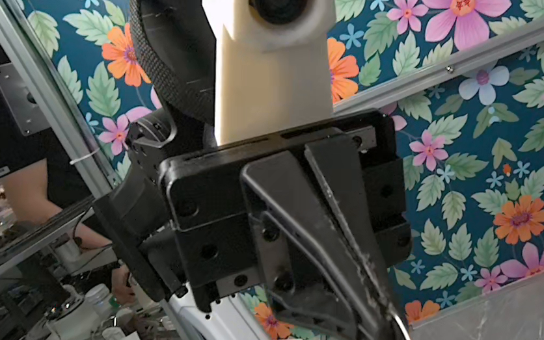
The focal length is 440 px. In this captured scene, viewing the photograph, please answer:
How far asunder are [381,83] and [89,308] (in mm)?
1053

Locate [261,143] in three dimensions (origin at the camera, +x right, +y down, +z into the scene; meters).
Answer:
(-0.002, -0.011, 0.192)

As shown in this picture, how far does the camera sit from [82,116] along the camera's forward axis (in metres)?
0.796

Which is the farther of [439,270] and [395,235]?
[439,270]

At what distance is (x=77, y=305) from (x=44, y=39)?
0.828 meters

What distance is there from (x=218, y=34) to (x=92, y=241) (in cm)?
86.2

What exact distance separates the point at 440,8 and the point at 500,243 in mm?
424

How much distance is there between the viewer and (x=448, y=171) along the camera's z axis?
73.6 cm

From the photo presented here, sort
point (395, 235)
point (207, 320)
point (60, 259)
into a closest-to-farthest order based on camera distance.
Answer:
point (395, 235) < point (207, 320) < point (60, 259)

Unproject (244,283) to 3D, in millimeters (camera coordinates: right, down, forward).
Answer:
(-9, 45, 193)

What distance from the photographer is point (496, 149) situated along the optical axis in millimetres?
709

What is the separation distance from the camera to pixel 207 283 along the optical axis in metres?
0.191

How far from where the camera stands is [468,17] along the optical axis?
0.652 metres

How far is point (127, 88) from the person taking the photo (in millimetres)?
774

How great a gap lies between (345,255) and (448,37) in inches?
24.81

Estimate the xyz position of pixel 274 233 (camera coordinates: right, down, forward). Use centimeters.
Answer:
(0.3, 2.2, 16.8)

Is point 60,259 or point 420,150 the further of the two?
point 60,259

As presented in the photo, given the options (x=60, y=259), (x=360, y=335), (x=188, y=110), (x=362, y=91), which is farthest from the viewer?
(x=60, y=259)

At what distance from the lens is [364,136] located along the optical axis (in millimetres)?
199

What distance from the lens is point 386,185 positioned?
201 millimetres

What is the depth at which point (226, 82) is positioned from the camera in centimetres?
19.3

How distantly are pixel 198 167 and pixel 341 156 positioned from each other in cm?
5.4

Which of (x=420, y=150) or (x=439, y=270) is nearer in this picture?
(x=420, y=150)
